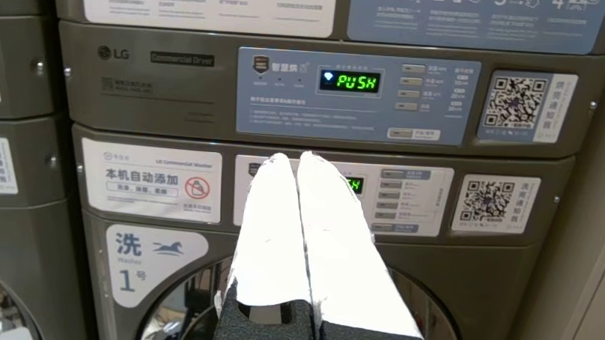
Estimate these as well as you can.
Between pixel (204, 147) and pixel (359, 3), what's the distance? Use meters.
0.249 m.
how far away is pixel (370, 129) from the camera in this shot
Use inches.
24.0 in.
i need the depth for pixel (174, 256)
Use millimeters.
686 mm.
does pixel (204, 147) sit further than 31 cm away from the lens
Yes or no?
Yes.
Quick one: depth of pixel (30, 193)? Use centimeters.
66.5 cm.
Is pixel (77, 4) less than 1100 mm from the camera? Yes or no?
Yes.
